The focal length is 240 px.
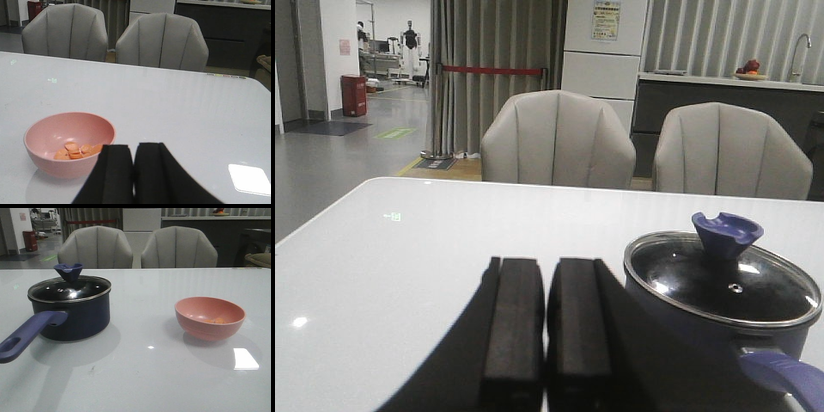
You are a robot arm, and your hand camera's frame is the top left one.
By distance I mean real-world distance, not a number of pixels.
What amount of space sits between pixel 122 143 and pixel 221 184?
0.179m

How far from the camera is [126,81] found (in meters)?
0.760

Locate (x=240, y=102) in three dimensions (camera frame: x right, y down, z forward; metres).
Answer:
(0.289, 0.000, 0.682)

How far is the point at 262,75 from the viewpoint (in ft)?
5.058

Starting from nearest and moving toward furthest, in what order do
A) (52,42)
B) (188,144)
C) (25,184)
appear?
1. (25,184)
2. (188,144)
3. (52,42)

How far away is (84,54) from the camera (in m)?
1.370

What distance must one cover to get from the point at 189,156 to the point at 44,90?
418 mm

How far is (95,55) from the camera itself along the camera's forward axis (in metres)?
1.310

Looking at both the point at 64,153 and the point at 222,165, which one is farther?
the point at 222,165

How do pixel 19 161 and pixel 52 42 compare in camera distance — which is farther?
pixel 52 42

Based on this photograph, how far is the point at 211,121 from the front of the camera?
567 millimetres

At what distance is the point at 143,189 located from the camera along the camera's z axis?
0.087 meters

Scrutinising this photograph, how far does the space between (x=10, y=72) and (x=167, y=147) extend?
56.4 centimetres

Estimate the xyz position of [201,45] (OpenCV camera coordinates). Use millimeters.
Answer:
(326, -280, 1203)

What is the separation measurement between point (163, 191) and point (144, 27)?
1287 mm

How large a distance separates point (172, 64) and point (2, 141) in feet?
3.361

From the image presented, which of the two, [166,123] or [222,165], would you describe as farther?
[166,123]

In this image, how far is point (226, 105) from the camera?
2.135ft

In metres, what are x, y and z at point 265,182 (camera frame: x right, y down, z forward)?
(0.207, 0.127, 0.397)

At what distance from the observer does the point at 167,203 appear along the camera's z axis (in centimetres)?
8.2

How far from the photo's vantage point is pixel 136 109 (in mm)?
587

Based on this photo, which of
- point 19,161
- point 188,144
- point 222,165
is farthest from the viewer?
point 188,144

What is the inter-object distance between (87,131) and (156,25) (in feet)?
3.319
